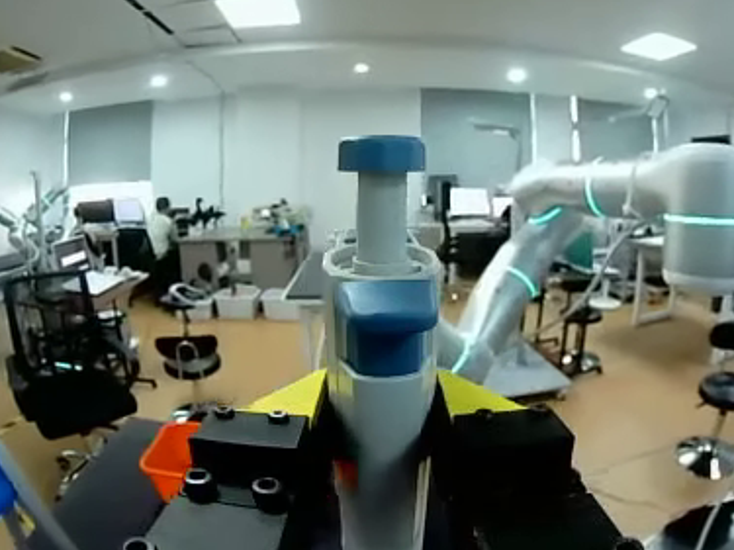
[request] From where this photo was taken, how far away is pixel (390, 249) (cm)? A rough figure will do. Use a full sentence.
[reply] In this image, the depth of pixel (390, 249) is roughly 9 centimeters.
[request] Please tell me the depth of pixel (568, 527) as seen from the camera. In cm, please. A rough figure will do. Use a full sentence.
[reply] From the lens, pixel (568, 527) is about 6 centimeters away.
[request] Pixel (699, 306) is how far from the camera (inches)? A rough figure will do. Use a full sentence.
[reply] The camera is separated from pixel (699, 306) by 133 inches.
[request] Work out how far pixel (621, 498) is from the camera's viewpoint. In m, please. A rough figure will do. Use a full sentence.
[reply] In this image, the depth of pixel (621, 498) is roughly 1.34 meters.
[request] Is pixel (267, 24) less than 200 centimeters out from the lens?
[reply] No
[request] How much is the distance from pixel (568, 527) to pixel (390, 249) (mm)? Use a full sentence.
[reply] The estimated distance from pixel (390, 249) to pixel (568, 527) is 67 millimeters.
